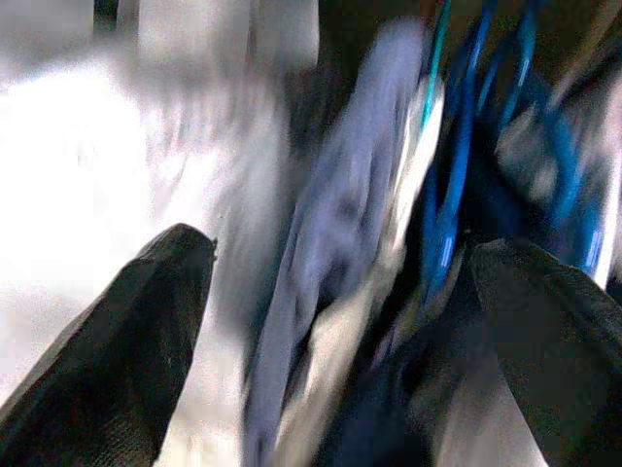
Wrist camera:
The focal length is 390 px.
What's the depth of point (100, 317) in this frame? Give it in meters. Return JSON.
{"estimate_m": 0.062}
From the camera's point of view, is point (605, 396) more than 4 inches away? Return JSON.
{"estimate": false}
